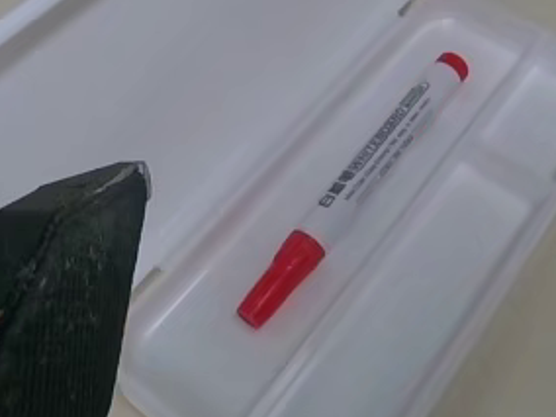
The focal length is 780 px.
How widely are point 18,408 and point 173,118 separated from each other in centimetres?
17.6

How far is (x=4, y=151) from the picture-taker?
0.203 m

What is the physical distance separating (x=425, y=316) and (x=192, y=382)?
0.250 ft

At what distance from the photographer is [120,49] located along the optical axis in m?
0.217

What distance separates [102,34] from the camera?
211mm

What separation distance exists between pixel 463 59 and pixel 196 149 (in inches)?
4.45

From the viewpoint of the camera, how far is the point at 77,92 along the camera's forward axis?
0.696ft

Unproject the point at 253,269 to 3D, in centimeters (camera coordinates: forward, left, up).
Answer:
(26.3, 0.8, -2.0)

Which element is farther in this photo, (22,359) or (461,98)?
(461,98)

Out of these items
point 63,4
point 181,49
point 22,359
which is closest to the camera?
point 22,359

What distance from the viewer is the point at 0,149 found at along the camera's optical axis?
7.97 inches

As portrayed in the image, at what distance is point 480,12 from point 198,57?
0.140 metres

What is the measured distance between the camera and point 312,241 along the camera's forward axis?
0.835ft

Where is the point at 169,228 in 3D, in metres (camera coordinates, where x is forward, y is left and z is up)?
(0.254, 0.034, -0.006)

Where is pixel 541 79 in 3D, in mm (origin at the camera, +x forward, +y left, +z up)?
(298, -104, 51)

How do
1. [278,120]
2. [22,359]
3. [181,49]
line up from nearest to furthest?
[22,359]
[181,49]
[278,120]

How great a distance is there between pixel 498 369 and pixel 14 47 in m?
0.171

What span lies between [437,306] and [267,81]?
9.4 centimetres

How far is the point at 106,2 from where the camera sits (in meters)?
0.208

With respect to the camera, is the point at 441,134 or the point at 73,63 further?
the point at 441,134

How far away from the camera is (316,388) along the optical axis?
24.6cm

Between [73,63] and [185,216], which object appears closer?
[73,63]

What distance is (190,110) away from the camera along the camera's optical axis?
0.799ft
